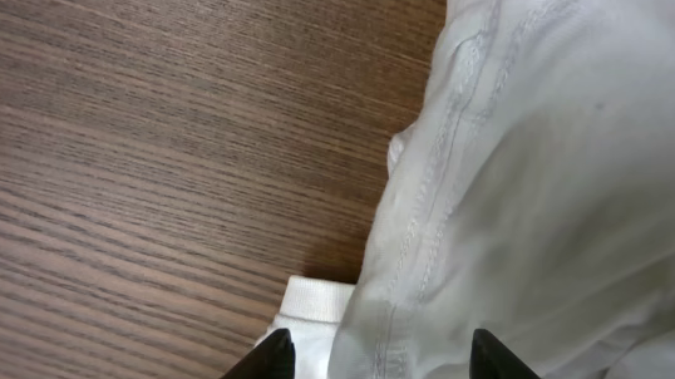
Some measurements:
The fabric at (579, 234) is positioned to the gripper's right.
The gripper's remaining advance to be level with the fabric at (579, 234) is 50 mm.
